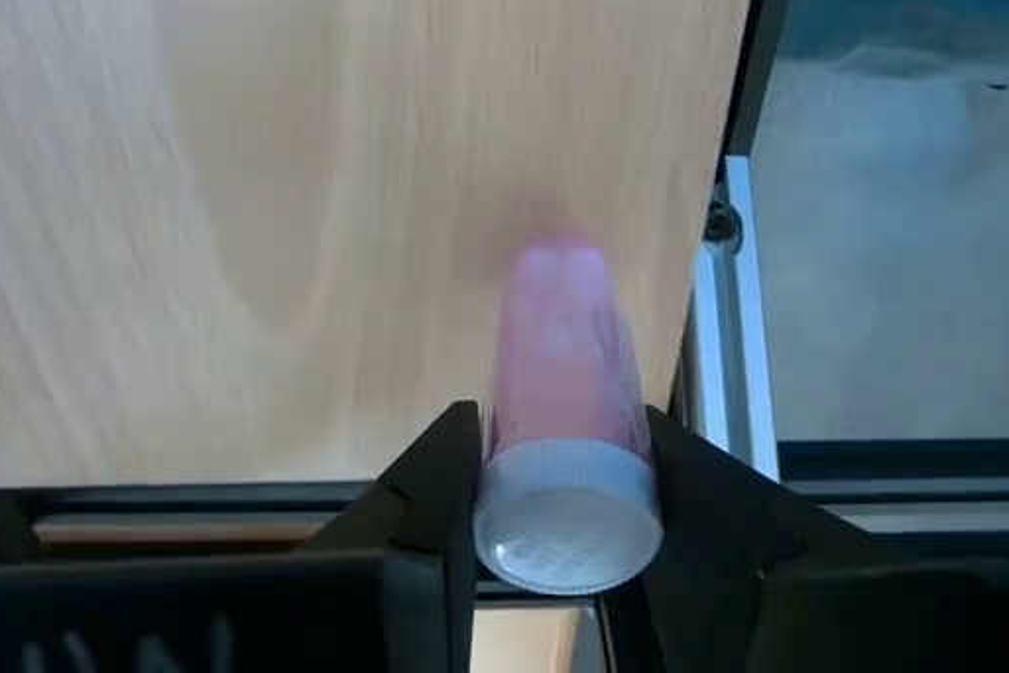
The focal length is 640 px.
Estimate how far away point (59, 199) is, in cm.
12.7
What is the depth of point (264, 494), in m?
0.182
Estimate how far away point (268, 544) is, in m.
0.194
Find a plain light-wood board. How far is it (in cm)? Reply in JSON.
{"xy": [221, 168], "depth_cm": 12.4}
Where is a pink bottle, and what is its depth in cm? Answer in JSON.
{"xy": [565, 524], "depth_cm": 8.0}
